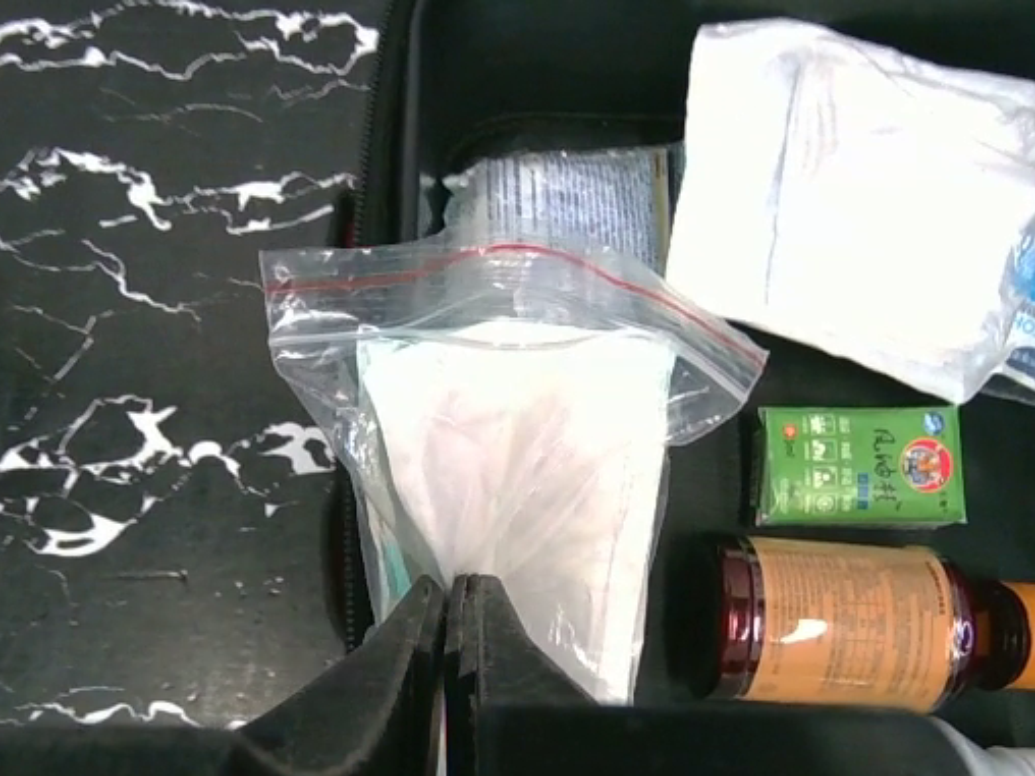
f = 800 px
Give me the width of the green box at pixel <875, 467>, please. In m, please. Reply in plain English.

From the image, the width of the green box at pixel <875, 467> is estimated at 0.033 m.

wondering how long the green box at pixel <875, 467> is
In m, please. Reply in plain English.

The longest side of the green box at pixel <875, 467> is approximately 0.058 m.

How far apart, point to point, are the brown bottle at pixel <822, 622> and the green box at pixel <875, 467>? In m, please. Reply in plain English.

Going straight from the brown bottle at pixel <822, 622> to the green box at pixel <875, 467> covers 0.055 m.

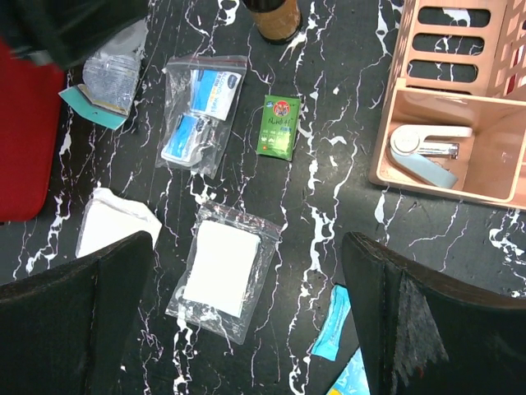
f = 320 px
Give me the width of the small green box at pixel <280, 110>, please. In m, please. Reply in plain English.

From the image, the width of the small green box at pixel <280, 110> is estimated at 0.034 m.

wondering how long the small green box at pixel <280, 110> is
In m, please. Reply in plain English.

The longest side of the small green box at pixel <280, 110> is approximately 0.056 m.

